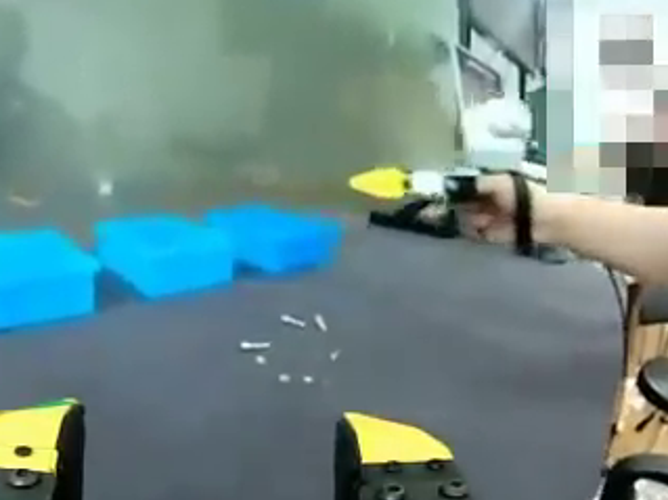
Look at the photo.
* **lens-to-spot at pixel (409, 298) distance (centimetres):** 51.9
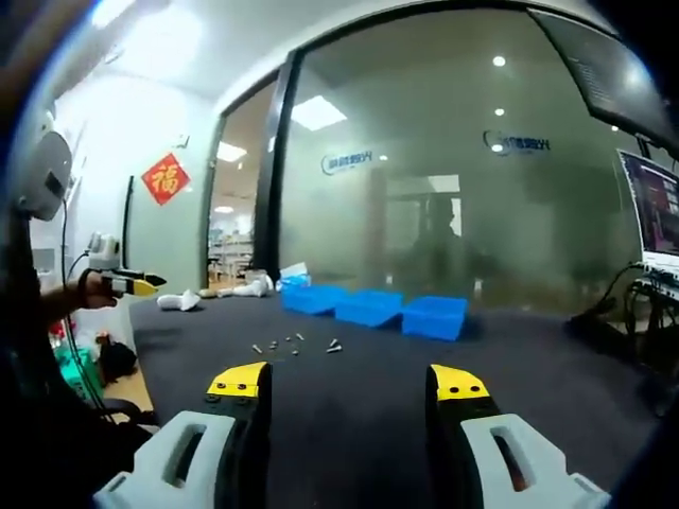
* **lens-to-spot at pixel (362, 202) distance (centimetres):** 80.6
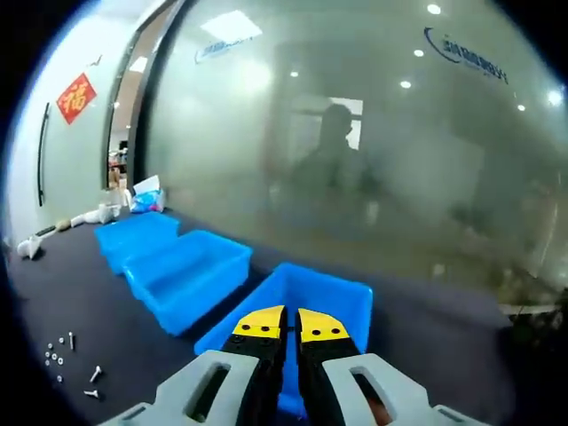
* **lens-to-spot at pixel (331, 231) distance (centimetres):** 36.4
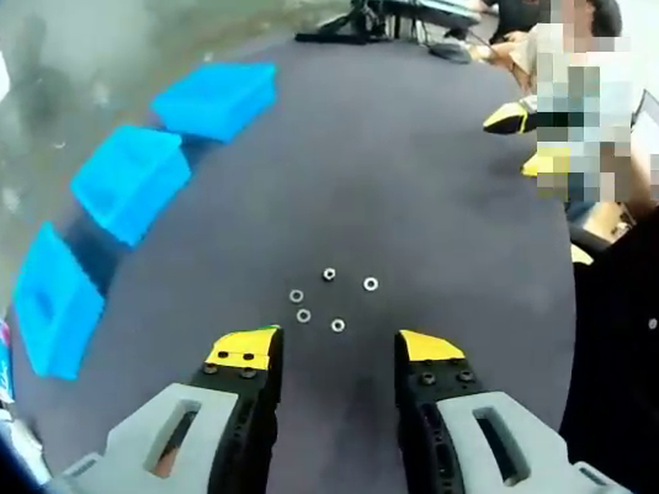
* **lens-to-spot at pixel (543, 261) distance (centimetres):** 18.4
